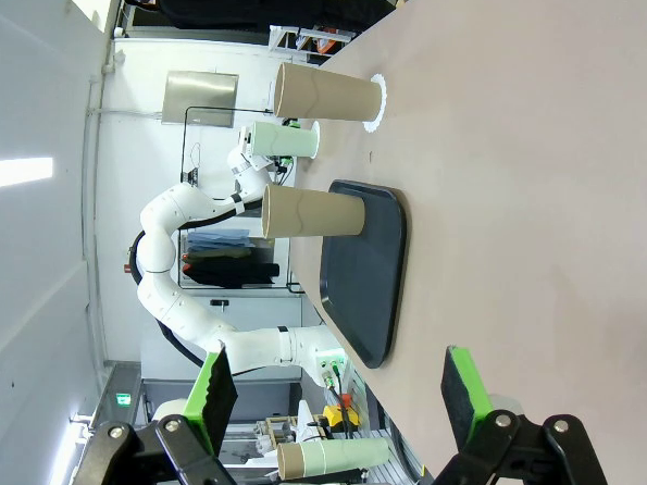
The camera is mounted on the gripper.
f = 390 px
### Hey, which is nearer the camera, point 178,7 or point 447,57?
point 447,57

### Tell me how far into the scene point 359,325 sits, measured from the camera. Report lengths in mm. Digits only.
633

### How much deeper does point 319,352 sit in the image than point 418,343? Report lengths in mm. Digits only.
609

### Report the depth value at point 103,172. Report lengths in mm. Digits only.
3762

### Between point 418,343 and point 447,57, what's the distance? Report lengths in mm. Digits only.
341

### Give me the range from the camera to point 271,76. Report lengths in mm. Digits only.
4089

